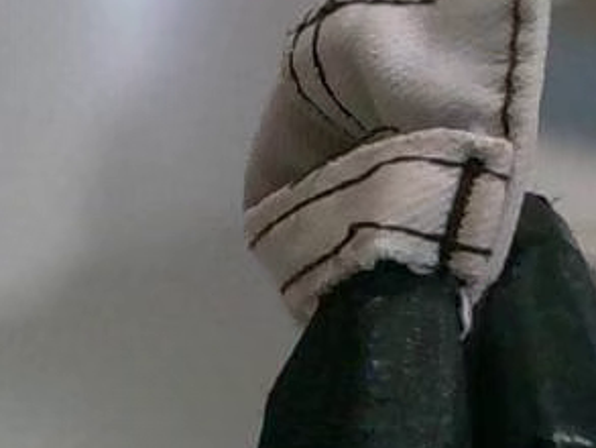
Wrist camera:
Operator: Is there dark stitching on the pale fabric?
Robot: Yes, dark lines of stitching run along it.
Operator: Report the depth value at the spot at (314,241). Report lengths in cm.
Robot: ~8 centimeters
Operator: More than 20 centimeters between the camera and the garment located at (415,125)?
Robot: no
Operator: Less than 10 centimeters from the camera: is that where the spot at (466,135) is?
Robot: yes
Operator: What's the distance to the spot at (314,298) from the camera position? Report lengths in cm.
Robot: ~8 centimeters
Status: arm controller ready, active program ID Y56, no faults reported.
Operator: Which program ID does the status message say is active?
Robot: The active program ID is Y56.
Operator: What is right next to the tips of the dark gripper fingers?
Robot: The pale stitched fabric.
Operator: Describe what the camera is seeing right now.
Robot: Pale fabric with dark stitching hangs at the upper right, its lower edge folded into a thick band. Dark gripper fingers reach up from the bottom right and meet the fabric. The background is a blurry, plain grey.
